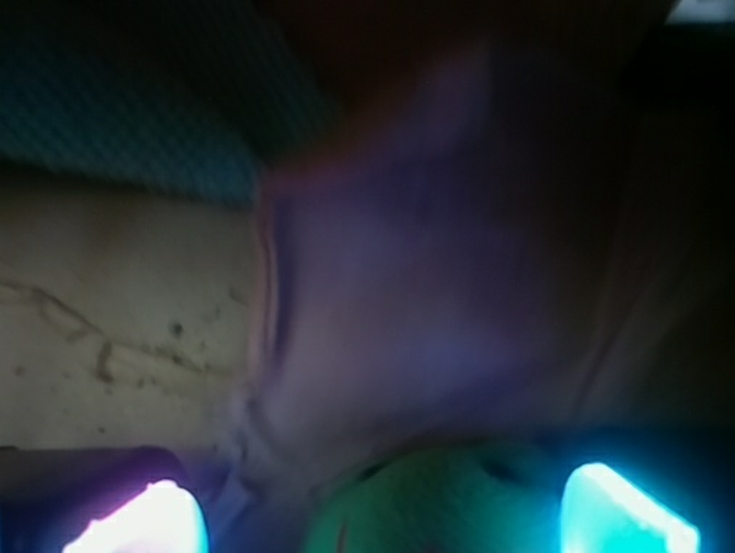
### is the point at <532, 277> further away than 20 cm from cam
no

### Along the viewing direction, how far away is the point at <518, 235>?
~10 cm

### Give me the range from the camera to the point at <563, 299>.
~10 cm

